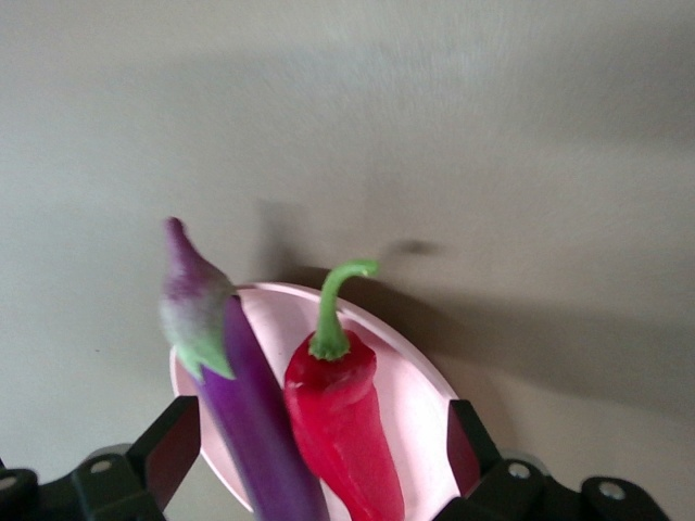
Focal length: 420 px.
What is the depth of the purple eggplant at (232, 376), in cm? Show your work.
Physical size ≈ 3.3 cm
Opposite edges: (197, 392), (266, 361)
Size in the image = sqrt((266 - 197)^2 + (392 - 361)^2) = 76 px
Distance = focal length * physical size / size in the image = 420 * 3.3 / 76 = 18.2 cm
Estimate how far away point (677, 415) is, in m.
0.161
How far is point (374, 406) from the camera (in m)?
0.195
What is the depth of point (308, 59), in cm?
17.2
